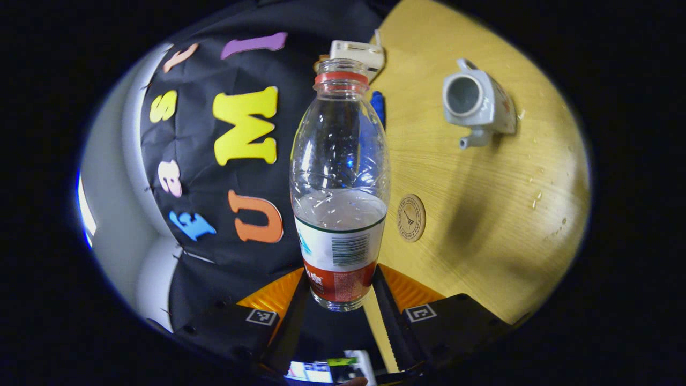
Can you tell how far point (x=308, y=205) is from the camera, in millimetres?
86 mm
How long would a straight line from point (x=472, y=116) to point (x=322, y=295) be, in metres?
0.204 m
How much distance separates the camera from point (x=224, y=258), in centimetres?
72.7 cm
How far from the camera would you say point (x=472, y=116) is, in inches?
3.7 in
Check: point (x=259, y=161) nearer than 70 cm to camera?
yes
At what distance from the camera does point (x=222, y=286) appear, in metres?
0.715 m
